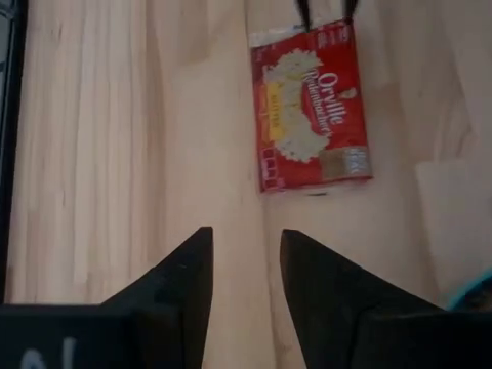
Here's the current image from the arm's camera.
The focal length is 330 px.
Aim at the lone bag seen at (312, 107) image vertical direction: Up.
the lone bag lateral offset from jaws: Right 3.0 inches.
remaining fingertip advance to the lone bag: 9.0 inches.
